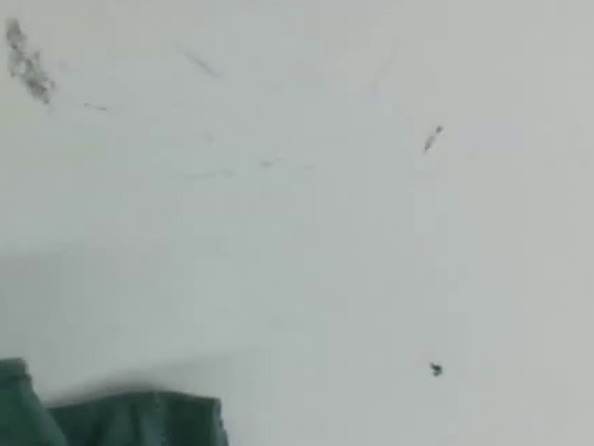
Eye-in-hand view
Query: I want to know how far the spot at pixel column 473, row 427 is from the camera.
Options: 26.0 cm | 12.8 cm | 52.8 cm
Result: 26.0 cm
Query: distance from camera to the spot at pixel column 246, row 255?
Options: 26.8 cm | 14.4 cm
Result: 26.8 cm
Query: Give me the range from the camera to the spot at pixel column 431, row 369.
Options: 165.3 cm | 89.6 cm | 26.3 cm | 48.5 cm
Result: 26.3 cm
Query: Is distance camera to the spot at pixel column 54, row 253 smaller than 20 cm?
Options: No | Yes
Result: No
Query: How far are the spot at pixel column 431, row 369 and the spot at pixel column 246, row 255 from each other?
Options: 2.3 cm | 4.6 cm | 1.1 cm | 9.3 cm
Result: 4.6 cm
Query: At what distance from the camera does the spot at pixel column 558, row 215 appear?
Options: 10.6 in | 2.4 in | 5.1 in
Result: 10.6 in
